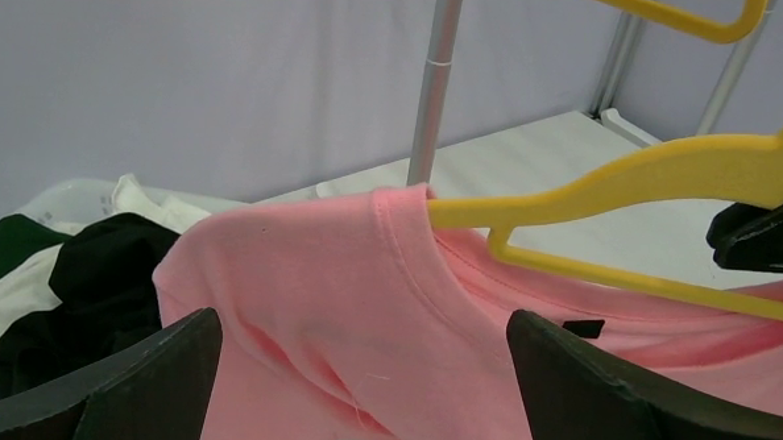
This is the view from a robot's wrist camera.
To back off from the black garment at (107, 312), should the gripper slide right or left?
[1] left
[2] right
[2]
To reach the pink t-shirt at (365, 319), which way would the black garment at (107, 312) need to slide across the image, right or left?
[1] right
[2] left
[1]
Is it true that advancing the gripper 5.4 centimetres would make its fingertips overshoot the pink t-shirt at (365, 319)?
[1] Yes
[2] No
[1]
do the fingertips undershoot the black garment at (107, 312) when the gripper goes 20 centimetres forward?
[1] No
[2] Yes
[1]
